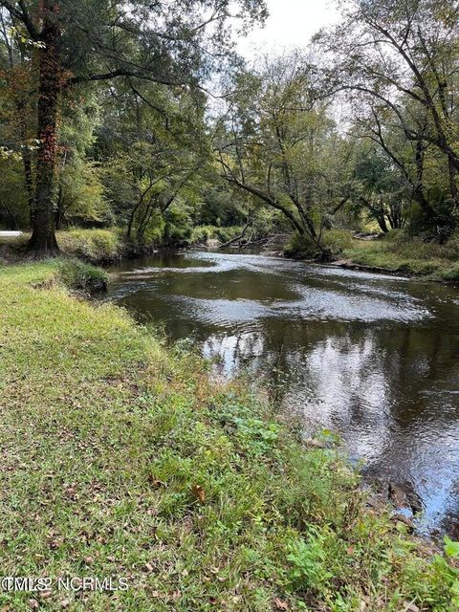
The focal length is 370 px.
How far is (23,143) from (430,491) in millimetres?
12658

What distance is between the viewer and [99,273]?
43.4 ft

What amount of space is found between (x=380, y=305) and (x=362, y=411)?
7.53 metres

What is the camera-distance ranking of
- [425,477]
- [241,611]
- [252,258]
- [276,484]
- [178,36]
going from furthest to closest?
1. [252,258]
2. [178,36]
3. [425,477]
4. [276,484]
5. [241,611]

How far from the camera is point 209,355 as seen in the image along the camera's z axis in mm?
7508

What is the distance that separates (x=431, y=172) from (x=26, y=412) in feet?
72.4

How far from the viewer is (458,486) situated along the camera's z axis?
3908mm

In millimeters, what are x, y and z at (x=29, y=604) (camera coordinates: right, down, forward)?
(-986, 1471, 1828)

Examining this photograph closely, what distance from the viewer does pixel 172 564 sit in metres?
2.17

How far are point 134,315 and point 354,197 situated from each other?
77.8 feet

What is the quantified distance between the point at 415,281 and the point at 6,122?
705 inches

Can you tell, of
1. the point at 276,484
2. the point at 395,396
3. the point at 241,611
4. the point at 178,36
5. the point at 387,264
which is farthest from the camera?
the point at 387,264

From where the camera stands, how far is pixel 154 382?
14.9 ft

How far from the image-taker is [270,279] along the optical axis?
17125mm

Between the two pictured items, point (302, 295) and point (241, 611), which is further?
point (302, 295)

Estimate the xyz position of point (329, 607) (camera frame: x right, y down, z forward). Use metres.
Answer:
(0.56, 1.68, 2.07)

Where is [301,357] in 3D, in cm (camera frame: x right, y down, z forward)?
(149, 105, 764)

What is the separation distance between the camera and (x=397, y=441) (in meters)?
4.66

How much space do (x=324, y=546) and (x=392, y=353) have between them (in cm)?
627

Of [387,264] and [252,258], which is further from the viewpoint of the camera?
[252,258]

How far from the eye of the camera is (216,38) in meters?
12.0

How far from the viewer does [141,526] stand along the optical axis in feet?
7.86

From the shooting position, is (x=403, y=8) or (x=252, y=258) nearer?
(x=403, y=8)
